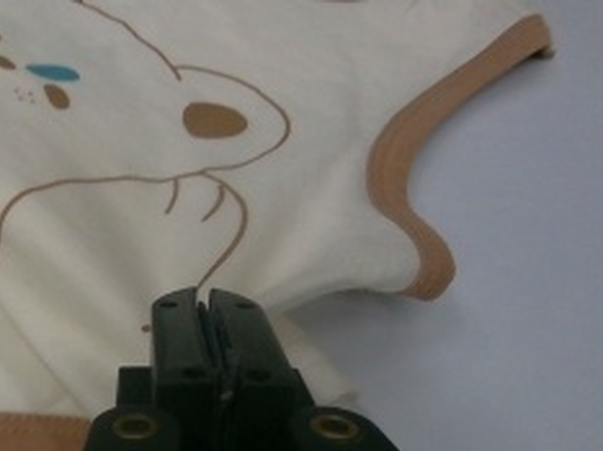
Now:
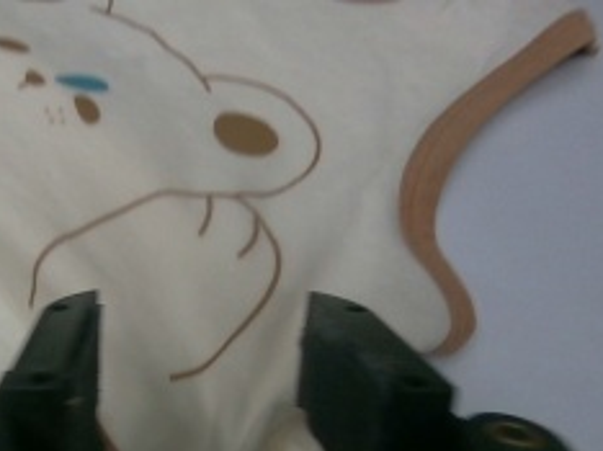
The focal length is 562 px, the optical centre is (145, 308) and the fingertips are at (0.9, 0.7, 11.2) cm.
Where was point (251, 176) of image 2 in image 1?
[219, 154]
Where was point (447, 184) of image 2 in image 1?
[414, 162]
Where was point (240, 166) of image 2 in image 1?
[209, 147]
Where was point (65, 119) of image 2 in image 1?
[35, 103]
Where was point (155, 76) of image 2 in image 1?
[126, 64]
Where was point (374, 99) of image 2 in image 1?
[343, 85]
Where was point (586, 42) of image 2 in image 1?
[541, 46]
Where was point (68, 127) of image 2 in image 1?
[36, 114]
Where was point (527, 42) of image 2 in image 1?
[487, 45]
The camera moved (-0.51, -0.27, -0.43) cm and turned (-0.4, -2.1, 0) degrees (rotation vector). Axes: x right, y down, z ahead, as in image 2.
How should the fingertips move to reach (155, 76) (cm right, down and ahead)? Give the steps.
Match in image 1: (126, 64)
Lens distortion: small, but the shift is too small to rely on once the turn is undone
Estimated depth ≈ 19.0 cm
Right of the camera = (x - centre x) * depth / focal length = (155 - 145) * 19.0 / 562 = 0.3 cm
Down from the camera = (y - centre y) * depth / focal length = (76 - 308) * 19.0 / 562 = -7.8 cm
Offset = (right, down, depth) - fingertips = (0.3, -7.8, 19.0) - (0.9, 0.7, 11.2) = (-0.6, -8.5, 7.8) cm
Would closing now pinch that exact spot? no
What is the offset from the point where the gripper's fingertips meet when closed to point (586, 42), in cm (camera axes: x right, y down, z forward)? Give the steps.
Match in image 1: (541, 46)
Lens distortion: small, but the shift is too small to rely on once the turn is undone
Estimated depth ≈ 18.2 cm
Right of the camera = (x - centre x) * depth / focal length = (586 - 145) * 18.2 / 562 = 14.3 cm
Down from the camera = (y - centre y) * depth / focal length = (42 - 308) * 18.2 / 562 = -8.6 cm
Offset = (right, down, depth) - fingertips = (14.3, -8.6, 18.2) - (0.9, 0.7, 11.2) = (13.4, -9.3, 7.0) cm
Would closing now pinch that exact spot? no
